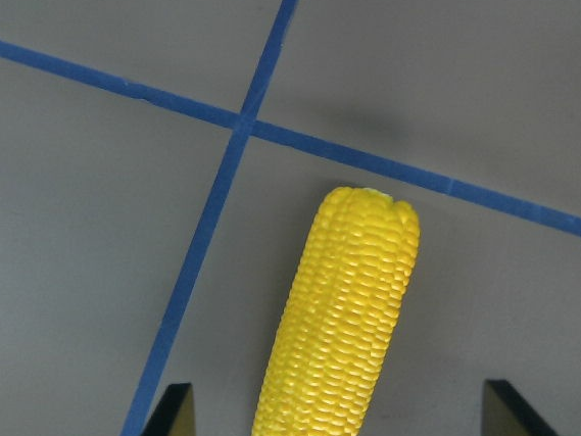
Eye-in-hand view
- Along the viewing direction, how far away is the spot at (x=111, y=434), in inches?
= 10
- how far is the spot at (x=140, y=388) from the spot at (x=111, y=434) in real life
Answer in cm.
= 3
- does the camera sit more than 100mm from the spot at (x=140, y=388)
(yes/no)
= Yes.
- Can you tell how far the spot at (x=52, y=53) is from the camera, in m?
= 0.28
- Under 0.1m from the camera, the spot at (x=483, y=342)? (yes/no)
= No.
